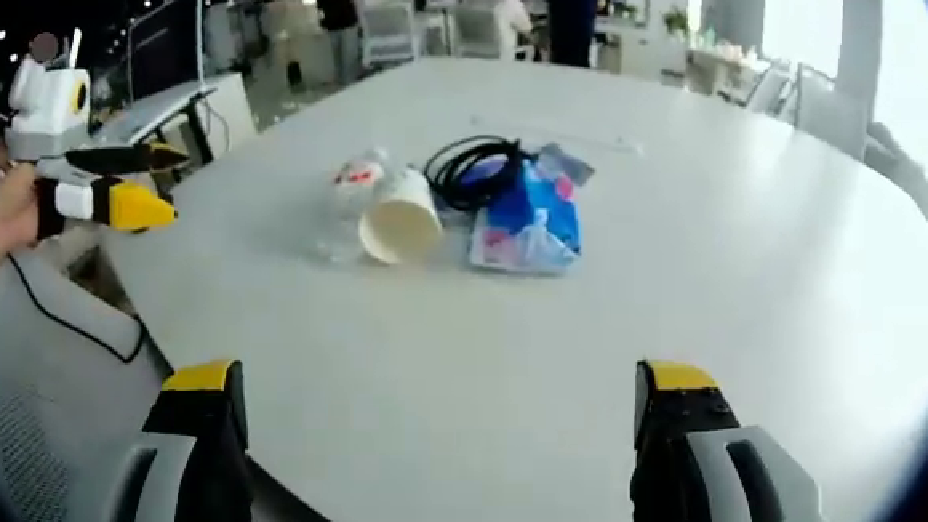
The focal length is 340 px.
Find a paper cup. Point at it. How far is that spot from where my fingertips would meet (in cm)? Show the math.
Where the fingertips would meet: at (465, 356), depth ≈ 12.8 cm
Paper cup: at (400, 228), depth ≈ 29.4 cm
Forward = object depth - fingertip depth = 29.4 - 12.8 = 16.6 cm
Right of the fingertips ≈ -4.3 cm
Down from the fingertips ≈ -4.7 cm
Total distance = √(forward² + right² + down²) = √(16.6² + (-4.3)² + (-4.7)²) = 17.8 cm
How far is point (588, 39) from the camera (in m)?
2.205
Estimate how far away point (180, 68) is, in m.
0.534
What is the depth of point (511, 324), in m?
0.248
